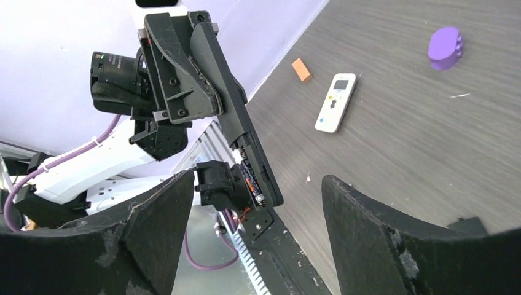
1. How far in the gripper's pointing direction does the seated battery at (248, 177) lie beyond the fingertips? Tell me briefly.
Around 2.7cm to go.
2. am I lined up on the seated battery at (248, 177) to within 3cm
Nope
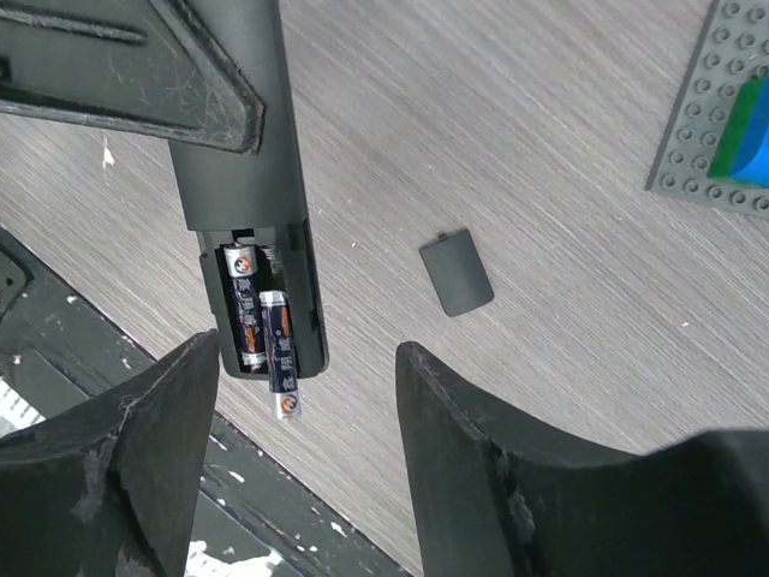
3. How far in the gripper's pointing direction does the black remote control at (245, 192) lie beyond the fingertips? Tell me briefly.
Around 3.7cm to go.
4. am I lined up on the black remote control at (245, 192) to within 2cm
Nope
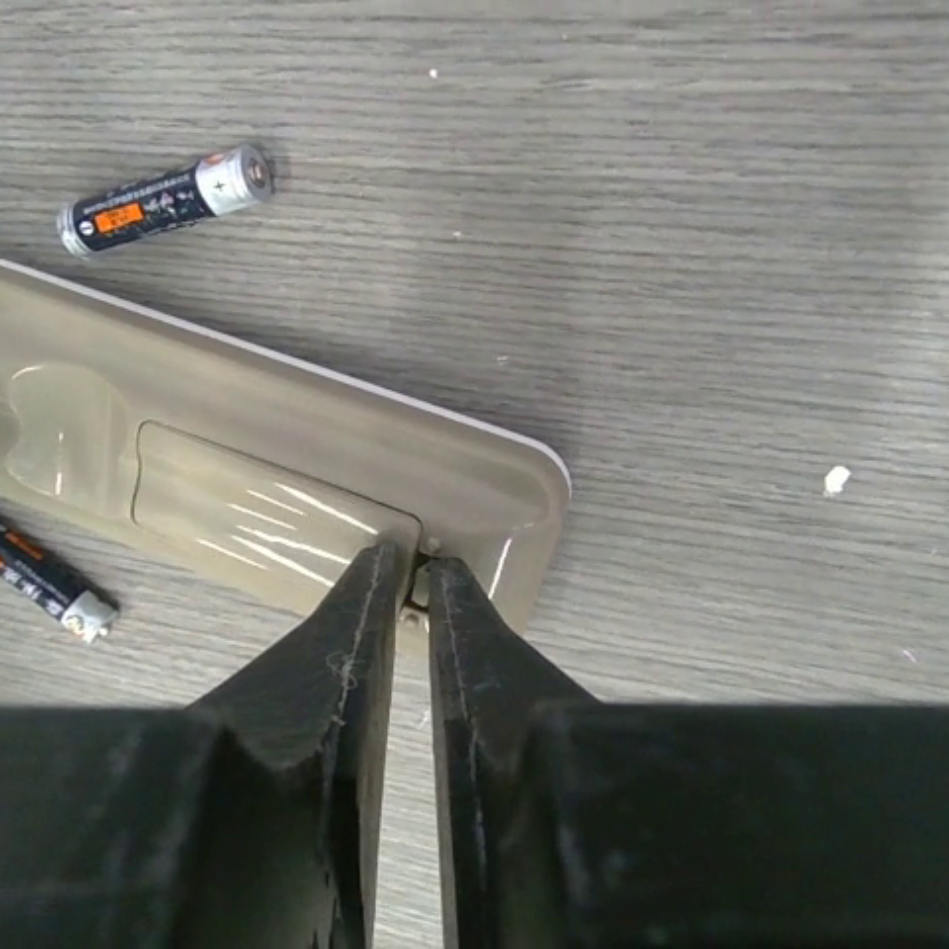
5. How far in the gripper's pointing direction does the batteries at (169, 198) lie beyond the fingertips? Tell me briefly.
Around 5.2cm to go.
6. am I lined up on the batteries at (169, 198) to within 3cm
Nope
